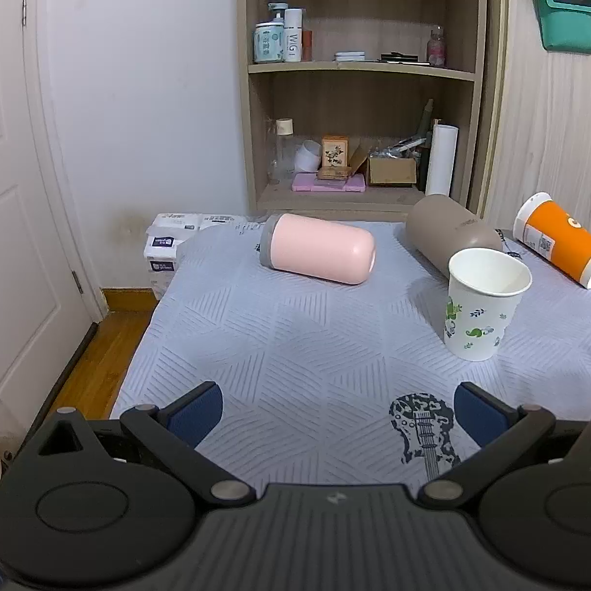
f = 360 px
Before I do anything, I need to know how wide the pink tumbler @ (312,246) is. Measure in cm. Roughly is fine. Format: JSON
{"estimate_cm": 6}
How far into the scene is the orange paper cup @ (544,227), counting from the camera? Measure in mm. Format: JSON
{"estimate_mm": 421}
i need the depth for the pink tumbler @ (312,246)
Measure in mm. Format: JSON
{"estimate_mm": 367}
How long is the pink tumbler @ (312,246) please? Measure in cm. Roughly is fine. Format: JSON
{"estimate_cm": 12}
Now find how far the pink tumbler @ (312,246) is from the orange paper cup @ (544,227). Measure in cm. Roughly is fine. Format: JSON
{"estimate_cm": 31}
